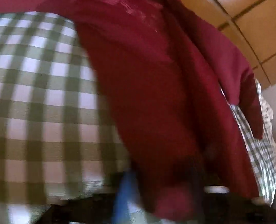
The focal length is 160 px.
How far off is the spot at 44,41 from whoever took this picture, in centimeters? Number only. 12.5
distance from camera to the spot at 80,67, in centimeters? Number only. 13.9
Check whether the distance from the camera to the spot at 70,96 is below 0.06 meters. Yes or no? no
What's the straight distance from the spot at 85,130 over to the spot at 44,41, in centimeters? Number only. 10.1
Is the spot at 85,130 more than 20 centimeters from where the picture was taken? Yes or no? no
